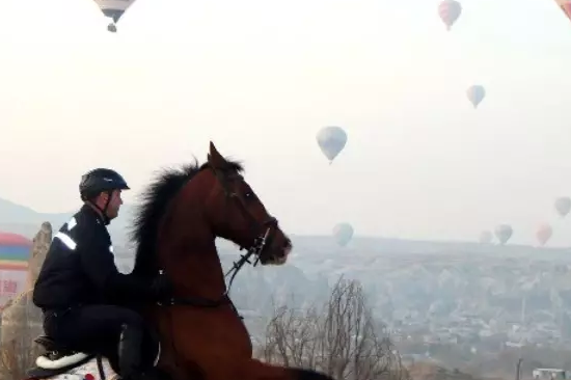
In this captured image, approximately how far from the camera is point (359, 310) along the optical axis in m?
32.6

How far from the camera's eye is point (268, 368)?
8.97 metres

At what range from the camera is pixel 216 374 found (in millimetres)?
8915

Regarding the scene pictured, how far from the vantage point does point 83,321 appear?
909cm

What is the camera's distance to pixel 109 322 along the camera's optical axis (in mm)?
9014

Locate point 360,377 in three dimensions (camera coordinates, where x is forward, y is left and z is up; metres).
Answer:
(30.57, -1.77, -4.42)

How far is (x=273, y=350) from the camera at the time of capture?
2969 cm

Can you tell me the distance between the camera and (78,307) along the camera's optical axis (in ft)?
30.3

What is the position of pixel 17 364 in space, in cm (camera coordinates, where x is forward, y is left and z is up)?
(5361, 1131, -738)

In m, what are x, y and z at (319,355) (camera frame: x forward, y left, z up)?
(30.53, -0.80, -3.91)

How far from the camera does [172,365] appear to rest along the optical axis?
9046 millimetres

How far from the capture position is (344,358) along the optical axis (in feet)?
97.1

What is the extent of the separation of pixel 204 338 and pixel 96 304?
0.83 meters
